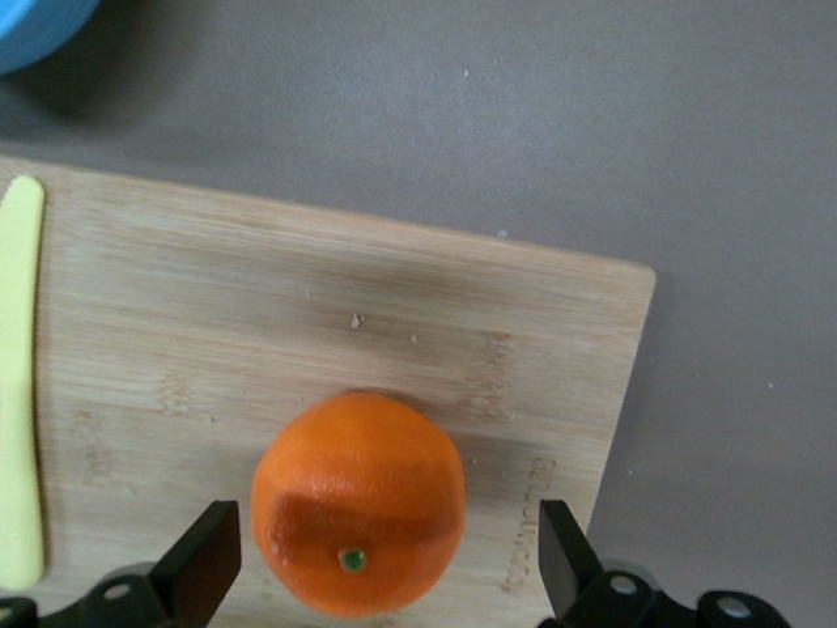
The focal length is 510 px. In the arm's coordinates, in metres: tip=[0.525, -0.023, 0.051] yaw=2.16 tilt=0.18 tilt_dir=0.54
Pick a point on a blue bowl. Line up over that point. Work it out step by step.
Blue bowl: at (35, 26)
Where the gripper would land: (391, 511)
Offset right in the image ≈ -0.097 m
Offset up in the image ≈ 0.147 m
Image right, in the arm's axes = (cos(yaw), sin(yaw)) = (cos(2.16), sin(2.16)) = (-0.556, 0.831)
Image up, in the arm's axes = (-sin(yaw), cos(yaw)) = (-0.831, -0.556)
Move = offset right · image right + offset up · image up = -0.097 · (-0.556, 0.831) + 0.147 · (-0.831, -0.556) = (-0.068, -0.162) m
Goal = tip + move = (0.525, -0.023) + (-0.068, -0.162) = (0.457, -0.185) m
Distance to move = √((-0.068)² + (-0.162)²) = 0.176 m
Lined up to begin with (within 0.02 m)? 0.176 ≥ 0.02, so no
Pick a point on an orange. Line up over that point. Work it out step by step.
Orange: at (358, 493)
Where the gripper would land: (391, 511)
Offset right in the image ≈ -0.009 m
Offset up in the image ≈ 0.012 m
Image right, in the arm's axes = (cos(yaw), sin(yaw)) = (cos(2.16), sin(2.16)) = (-0.556, 0.831)
Image up, in the arm's axes = (-sin(yaw), cos(yaw)) = (-0.831, -0.556)
Move = offset right · image right + offset up · image up = -0.009 · (-0.556, 0.831) + 0.012 · (-0.831, -0.556) = (-0.005, -0.014) m
Goal = tip + move = (0.525, -0.023) + (-0.005, -0.014) = (0.520, -0.037) m
Distance to move = √((-0.005)² + (-0.014)²) = 0.015 m
Lined up to begin with (within 0.02 m)? 0.015 < 0.02, so yes
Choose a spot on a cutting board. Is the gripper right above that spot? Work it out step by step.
Cutting board: at (202, 313)
Where the gripper would land: (391, 511)
Offset right in the image ≈ -0.075 m
Offset up in the image ≈ 0.055 m
Image right, in the arm's axes = (cos(yaw), sin(yaw)) = (cos(2.16), sin(2.16)) = (-0.556, 0.831)
Image up, in the arm's axes = (-sin(yaw), cos(yaw)) = (-0.831, -0.556)
Move = offset right · image right + offset up · image up = -0.075 · (-0.556, 0.831) + 0.055 · (-0.831, -0.556) = (-0.004, -0.093) m
Goal = tip + move = (0.525, -0.023) + (-0.004, -0.093) = (0.521, -0.116) m
Distance to move = √((-0.004)² + (-0.093)²) = 0.093 m
Lined up (within 0.02 m)? 0.093 ≥ 0.02, so no
